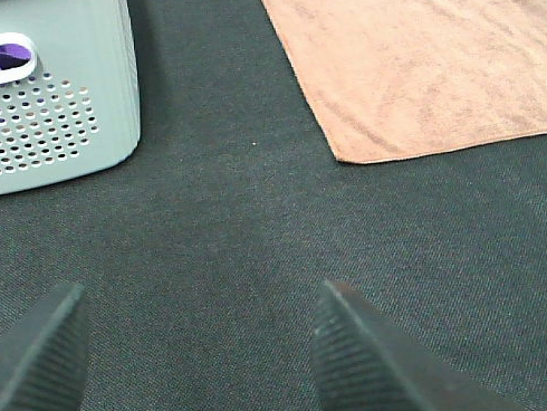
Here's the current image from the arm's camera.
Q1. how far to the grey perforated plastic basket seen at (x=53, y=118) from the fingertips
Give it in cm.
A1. 31.6

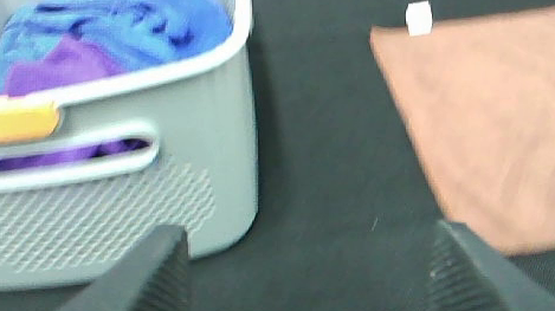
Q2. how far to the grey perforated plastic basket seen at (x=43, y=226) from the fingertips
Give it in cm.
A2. 34.6

